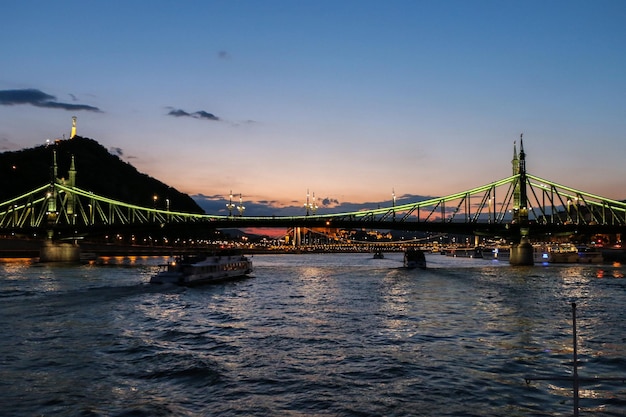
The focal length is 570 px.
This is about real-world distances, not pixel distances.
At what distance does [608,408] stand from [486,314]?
21.2m

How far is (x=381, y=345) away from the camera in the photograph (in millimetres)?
24859

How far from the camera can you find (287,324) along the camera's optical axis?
105 ft

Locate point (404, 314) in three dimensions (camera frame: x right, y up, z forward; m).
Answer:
(5.78, -6.69, 36.28)

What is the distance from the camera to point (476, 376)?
18.9 metres

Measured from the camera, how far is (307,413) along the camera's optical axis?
1498 centimetres

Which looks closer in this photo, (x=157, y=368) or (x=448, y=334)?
(x=157, y=368)

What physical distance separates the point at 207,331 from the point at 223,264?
4550 centimetres

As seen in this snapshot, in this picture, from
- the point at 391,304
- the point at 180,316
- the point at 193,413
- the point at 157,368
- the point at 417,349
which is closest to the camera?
the point at 193,413

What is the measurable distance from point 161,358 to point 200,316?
551 inches

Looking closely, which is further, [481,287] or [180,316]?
[481,287]

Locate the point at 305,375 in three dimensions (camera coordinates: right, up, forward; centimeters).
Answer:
(-25, -555, 1911)

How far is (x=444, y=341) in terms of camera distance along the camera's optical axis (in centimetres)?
2572

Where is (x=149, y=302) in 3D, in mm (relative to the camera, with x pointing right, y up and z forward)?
(-12272, -7055, 43125)

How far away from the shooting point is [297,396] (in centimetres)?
1656

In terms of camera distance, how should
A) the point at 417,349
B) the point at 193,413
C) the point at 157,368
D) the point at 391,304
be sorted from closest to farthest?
the point at 193,413
the point at 157,368
the point at 417,349
the point at 391,304

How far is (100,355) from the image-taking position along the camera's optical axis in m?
22.4

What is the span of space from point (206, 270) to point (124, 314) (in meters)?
31.8

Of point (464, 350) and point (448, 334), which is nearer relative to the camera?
point (464, 350)

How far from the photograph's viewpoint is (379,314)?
36.5 meters

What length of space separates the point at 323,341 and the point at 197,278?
4056 cm

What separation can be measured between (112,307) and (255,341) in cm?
1703

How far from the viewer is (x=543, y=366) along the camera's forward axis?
2053 centimetres
